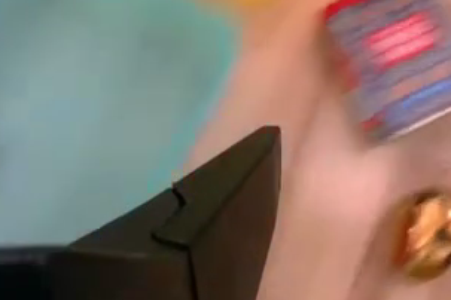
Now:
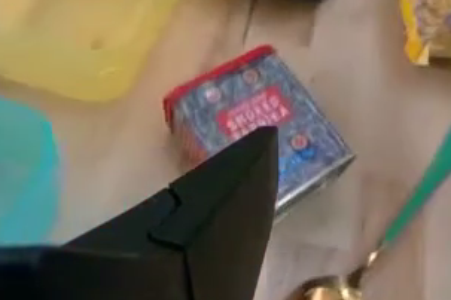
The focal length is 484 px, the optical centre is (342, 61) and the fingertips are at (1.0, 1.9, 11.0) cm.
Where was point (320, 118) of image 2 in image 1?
out of view
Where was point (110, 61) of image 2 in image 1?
out of view
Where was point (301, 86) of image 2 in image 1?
[446, 16]
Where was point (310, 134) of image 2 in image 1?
[448, 67]
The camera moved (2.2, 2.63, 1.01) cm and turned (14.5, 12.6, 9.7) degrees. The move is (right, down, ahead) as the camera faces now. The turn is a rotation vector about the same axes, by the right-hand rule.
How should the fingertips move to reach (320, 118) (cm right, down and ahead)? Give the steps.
Match in image 1: out of view, so can't triangulate
Depth by eye ≈ 25.6 cm
Right of the camera = (x - centre x) × depth / focal length = (320 - 342) × 25.6 / 484 = -1.2 cm
Down from the camera = (y - centre y) × depth / focal length = (118 - 61) × 25.6 / 484 = 3.0 cm
From the fingertips = (right, down, depth) - fingertips = (-1.2, 3.0, 25.6) - (1.0, 1.9, 11.0) = (-2.2, 1.1, 14.6) cm
Between the fingers? no
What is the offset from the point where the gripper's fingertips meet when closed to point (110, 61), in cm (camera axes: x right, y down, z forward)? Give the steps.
Match in image 1: out of view, so can't triangulate
Depth by eye ≈ 23.6 cm
Right of the camera = (x - centre x) × depth / focal length = (110 - 342) × 23.6 / 484 = -11.3 cm
Down from the camera = (y - centre y) × depth / focal length = (61 - 61) × 23.6 / 484 = 0.0 cm
From the fingertips = (right, down, depth) - fingertips = (-11.3, 0.0, 23.6) - (1.0, 1.9, 11.0) = (-12.3, -1.9, 12.6) cm
Between the fingers? no
